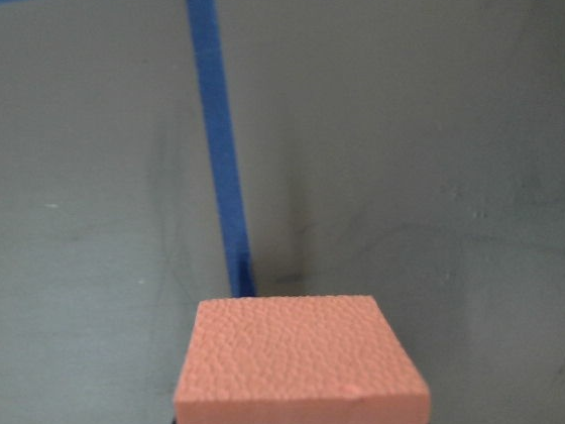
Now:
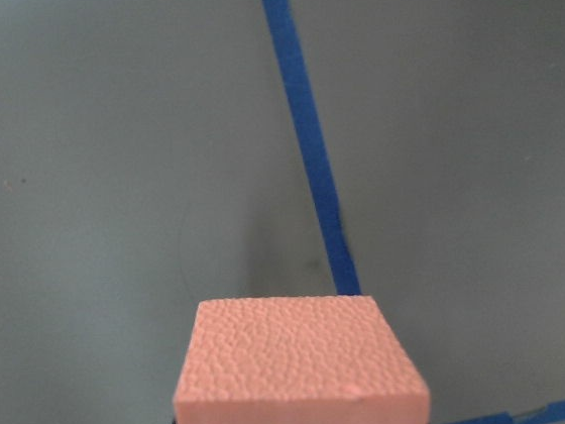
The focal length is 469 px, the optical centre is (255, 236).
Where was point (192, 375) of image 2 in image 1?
moved
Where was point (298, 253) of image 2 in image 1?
out of view
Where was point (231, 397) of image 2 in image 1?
moved
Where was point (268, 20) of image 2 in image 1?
out of view
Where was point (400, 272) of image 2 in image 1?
out of view
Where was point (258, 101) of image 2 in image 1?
out of view
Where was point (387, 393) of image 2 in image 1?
moved
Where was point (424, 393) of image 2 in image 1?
moved
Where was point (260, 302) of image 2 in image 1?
moved
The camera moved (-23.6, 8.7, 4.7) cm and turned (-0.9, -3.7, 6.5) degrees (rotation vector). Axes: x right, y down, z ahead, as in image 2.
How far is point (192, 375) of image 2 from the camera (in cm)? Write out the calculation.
In image 1: it moved, so can't triangulate
Depth by eye ≈ 12.7 cm
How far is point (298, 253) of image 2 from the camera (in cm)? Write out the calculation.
In image 1: out of view, so can't triangulate
Depth by eye ≈ 19.4 cm
